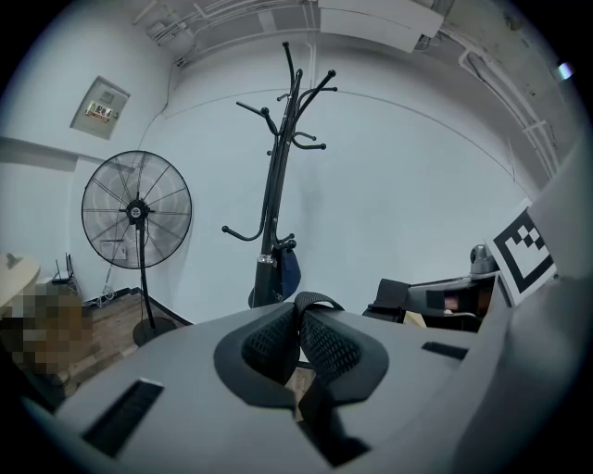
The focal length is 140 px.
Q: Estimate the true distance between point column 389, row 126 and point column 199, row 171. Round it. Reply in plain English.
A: I'd say 154 cm.
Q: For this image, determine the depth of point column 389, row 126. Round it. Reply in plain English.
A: 78 cm, roughly.
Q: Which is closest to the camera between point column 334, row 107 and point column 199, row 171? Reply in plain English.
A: Point column 334, row 107 is closest.
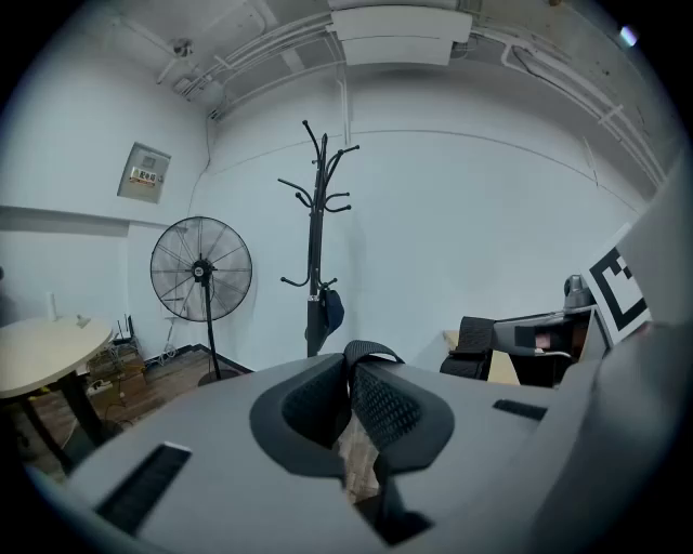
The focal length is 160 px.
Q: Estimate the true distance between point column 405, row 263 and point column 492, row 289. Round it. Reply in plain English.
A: I'd say 62 cm.
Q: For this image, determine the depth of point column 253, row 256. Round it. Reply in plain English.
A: 133 cm, roughly.
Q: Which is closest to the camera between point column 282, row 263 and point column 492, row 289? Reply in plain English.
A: Point column 492, row 289 is closest.
